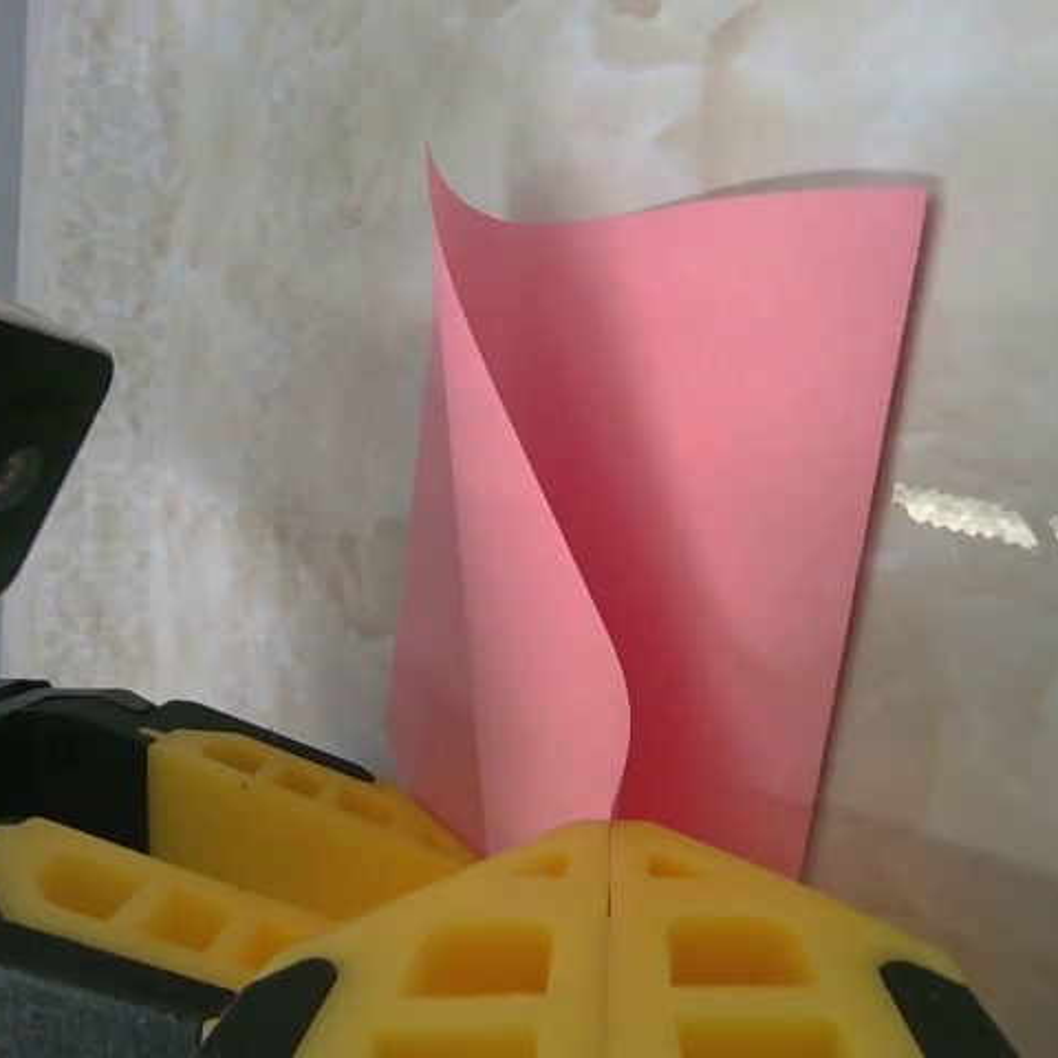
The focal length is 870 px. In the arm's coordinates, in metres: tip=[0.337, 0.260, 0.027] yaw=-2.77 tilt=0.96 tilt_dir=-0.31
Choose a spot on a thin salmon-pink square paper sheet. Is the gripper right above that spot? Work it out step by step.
Thin salmon-pink square paper sheet: pixel (719, 508)
Spot straight below the gripper: (703, 842)
Gap right in the image ~ 0.006 m
Gap up in the image ~ 0.040 m
Image right, in the arm's axes = (cos(yaw), sin(yaw)) = (cos(-2.77), sin(-2.77)) = (-0.932, -0.363)
Image up, in the arm's axes = (-sin(yaw), cos(yaw)) = (0.363, -0.932)
Move = gap right * image right + gap up * image up = 0.006 * (-0.932, -0.363) + 0.040 * (0.363, -0.932) = (0.009, -0.039) m
Goal = tip + move = (0.337, 0.260) + (0.009, -0.039) = (0.346, 0.221) m
Length of the move = sqrt(0.009**2 + (-0.039)**2) = 0.040 m
Lined up (within 0.02 m)? 0.040 >= 0.02, so no
